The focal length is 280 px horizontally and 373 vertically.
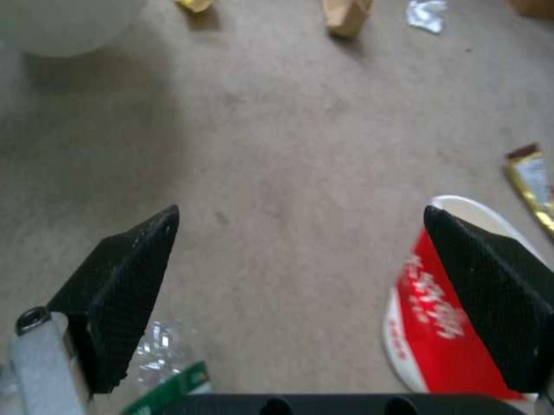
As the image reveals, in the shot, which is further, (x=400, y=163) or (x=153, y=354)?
(x=400, y=163)

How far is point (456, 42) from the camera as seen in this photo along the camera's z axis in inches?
24.00

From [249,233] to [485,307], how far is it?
198 millimetres

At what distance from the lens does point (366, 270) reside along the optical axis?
0.930ft

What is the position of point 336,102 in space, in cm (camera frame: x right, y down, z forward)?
(8.2, -11.2, 39.5)

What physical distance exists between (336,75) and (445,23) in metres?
0.41

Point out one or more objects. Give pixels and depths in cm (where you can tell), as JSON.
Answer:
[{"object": "bottle", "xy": [164, 369], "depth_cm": 19.8}, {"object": "cup", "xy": [444, 312]}]

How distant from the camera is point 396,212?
0.33m

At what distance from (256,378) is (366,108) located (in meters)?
0.32

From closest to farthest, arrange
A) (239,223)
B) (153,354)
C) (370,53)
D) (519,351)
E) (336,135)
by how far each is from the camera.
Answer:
(519,351), (153,354), (239,223), (336,135), (370,53)

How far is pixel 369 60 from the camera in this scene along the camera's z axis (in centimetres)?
47.4

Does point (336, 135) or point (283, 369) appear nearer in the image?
point (283, 369)

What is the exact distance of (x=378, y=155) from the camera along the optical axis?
14.43 inches

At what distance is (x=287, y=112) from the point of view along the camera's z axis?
0.35m

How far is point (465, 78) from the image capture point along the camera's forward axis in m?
0.55

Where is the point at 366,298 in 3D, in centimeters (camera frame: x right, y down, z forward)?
(8.6, 6.6, 27.3)

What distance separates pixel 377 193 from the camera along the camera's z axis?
33.5cm
